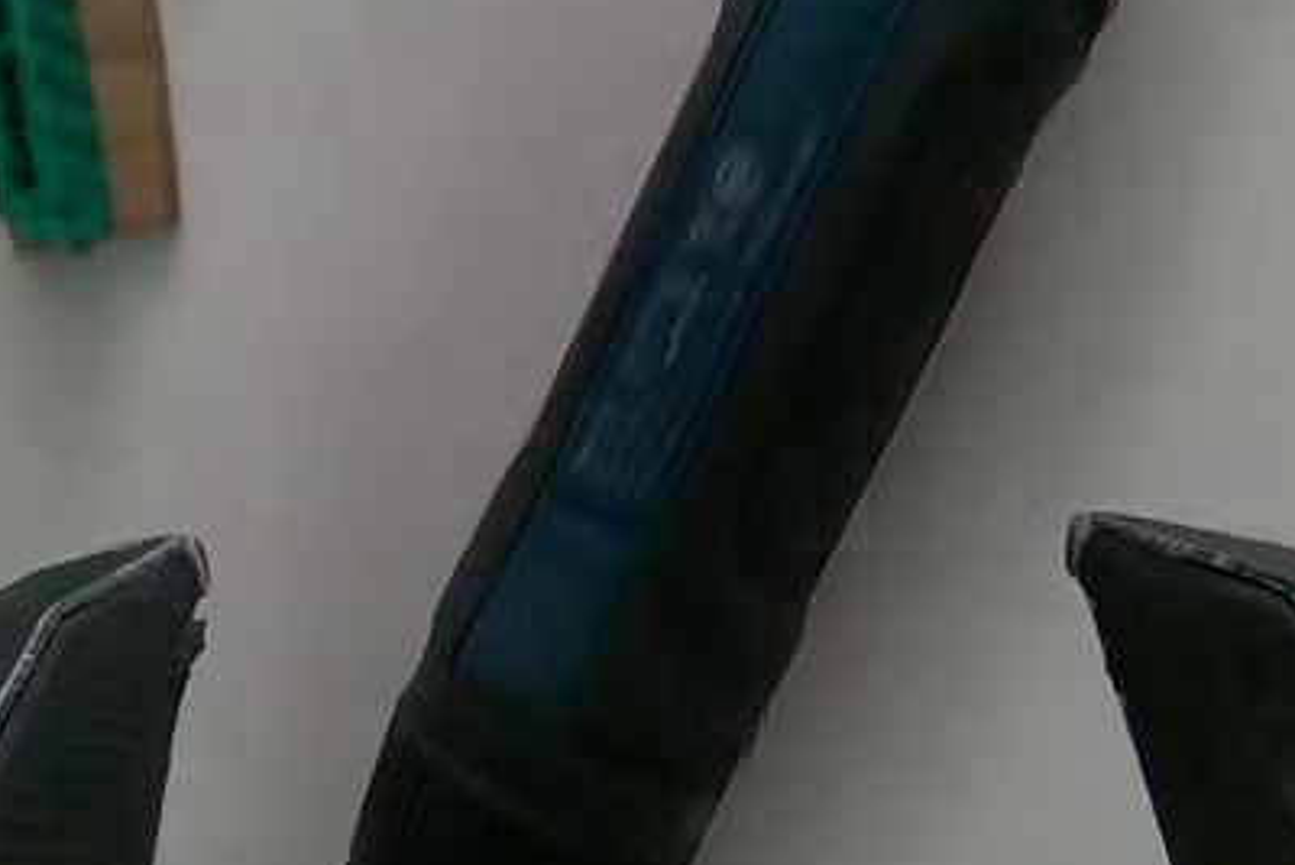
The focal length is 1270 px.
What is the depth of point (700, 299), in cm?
12.9
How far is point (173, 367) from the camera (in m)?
0.183
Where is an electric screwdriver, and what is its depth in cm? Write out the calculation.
Pixel: (801, 338)
Endpoints: (599, 286), (894, 427)
Span in pixels = sqrt((894 - 599)^2 + (427 - 286)^2) = 327 px
True span ≈ 3.6 cm
Distance from the camera = focal length * true span / span in pixels = 1270 * 3.6 / 327 = 14.0 cm
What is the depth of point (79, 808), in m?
0.075
